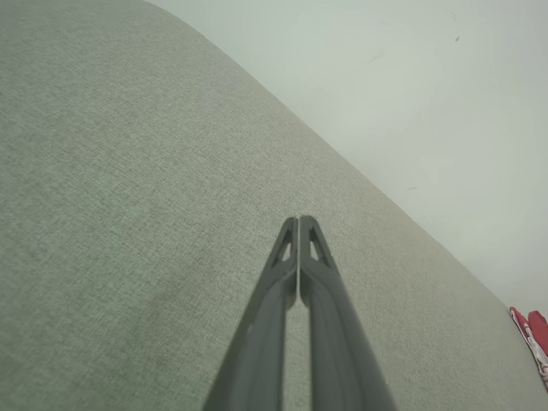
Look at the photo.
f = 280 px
Checking pixel (x=408, y=169) against pixel (x=218, y=182), the farther from the camera turns out to be pixel (x=408, y=169).
The z-distance from the camera to pixel (x=151, y=61) is 300 mm.
Depth-wise, of pixel (x=173, y=81) and pixel (x=428, y=24), the nearer is pixel (x=173, y=81).
As the crow flies, pixel (x=532, y=246) to pixel (x=218, y=182) is 820 mm.
Taking depth into account, pixel (x=408, y=169) and pixel (x=428, y=24) are 285 mm apart.
Judging by eye, pixel (x=162, y=342) is 151 mm from the camera.
